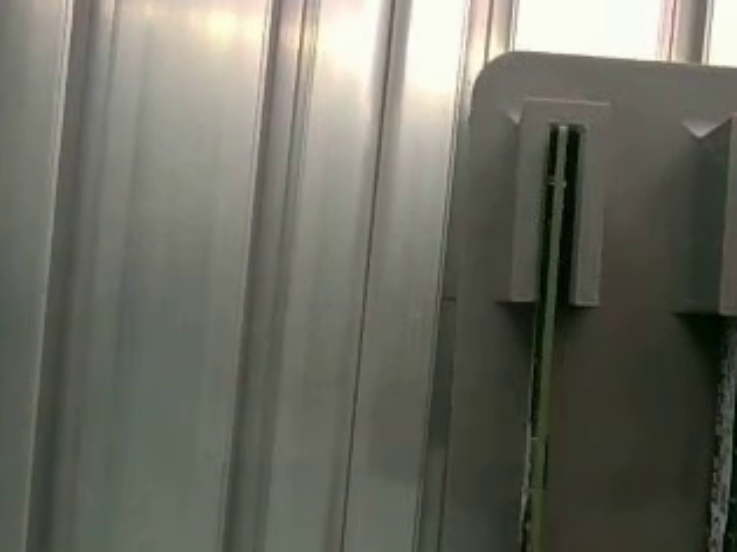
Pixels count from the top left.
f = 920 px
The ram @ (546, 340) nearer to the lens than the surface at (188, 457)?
Yes.
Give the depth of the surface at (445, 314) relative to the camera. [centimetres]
18.7 centimetres.
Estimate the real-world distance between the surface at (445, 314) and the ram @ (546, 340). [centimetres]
3.3 centimetres.
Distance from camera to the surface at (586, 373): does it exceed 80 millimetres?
Yes.
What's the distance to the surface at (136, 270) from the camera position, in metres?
0.194 metres.
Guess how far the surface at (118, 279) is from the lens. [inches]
7.6 inches.
